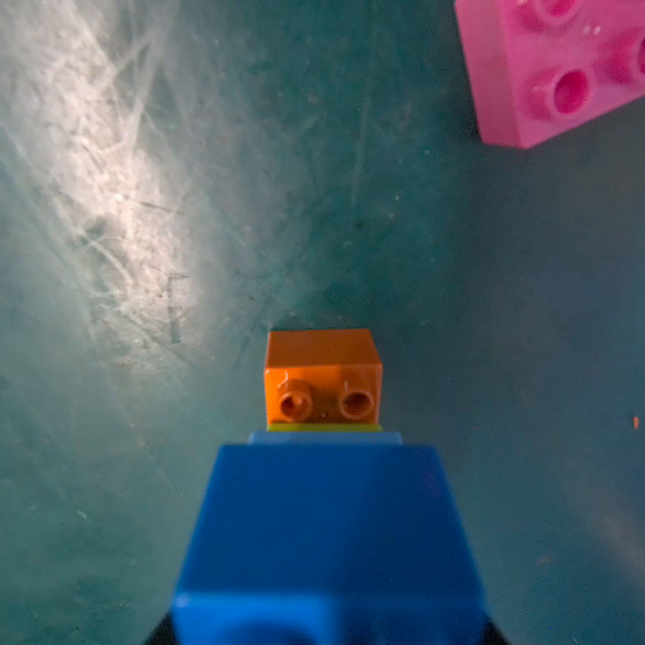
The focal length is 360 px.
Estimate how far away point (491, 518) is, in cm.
15.3
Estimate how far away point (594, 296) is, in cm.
11.5
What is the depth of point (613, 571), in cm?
17.5
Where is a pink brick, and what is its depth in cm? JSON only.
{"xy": [562, 59], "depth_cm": 7.3}
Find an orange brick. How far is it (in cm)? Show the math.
Pixel: (322, 374)
Endpoints: (264, 376), (381, 376)
Span in the image = 381 − 264 = 117 px
Physical span ≈ 3.0 cm
Depth = focal length × physical span ÷ span in the image = 360 × 3.0 ÷ 117 = 9.2 cm
